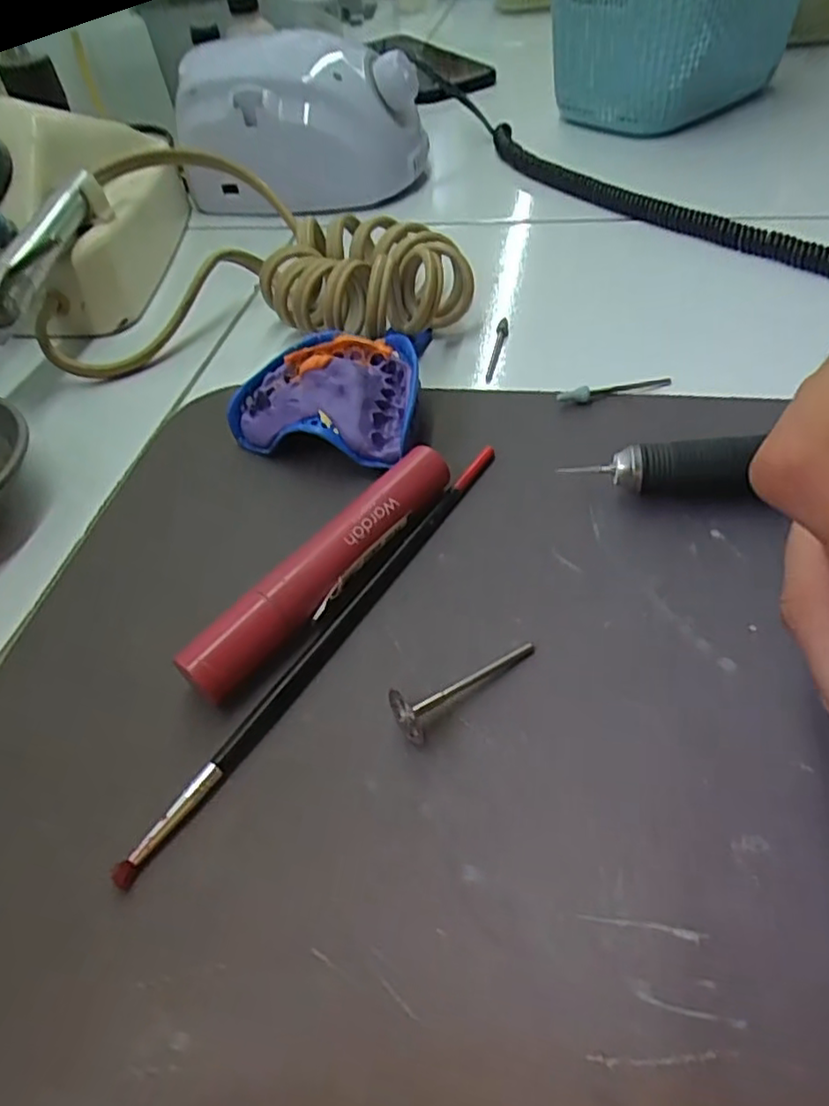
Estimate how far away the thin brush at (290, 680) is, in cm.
19.5
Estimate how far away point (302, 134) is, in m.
0.379
